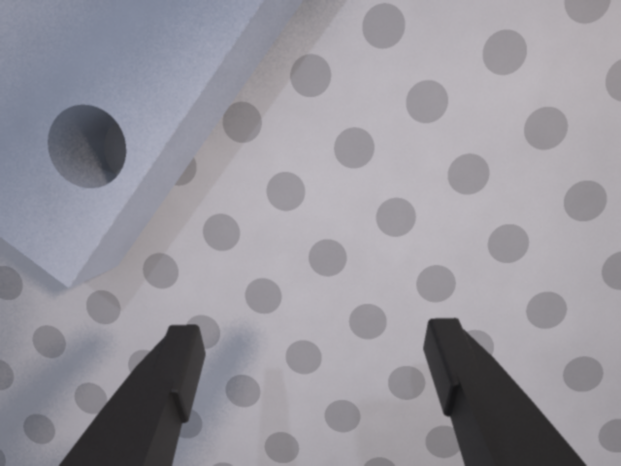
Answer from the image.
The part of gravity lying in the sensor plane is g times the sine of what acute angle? 11 deg
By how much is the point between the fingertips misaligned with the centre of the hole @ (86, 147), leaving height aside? 129 mm
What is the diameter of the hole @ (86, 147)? 39 mm
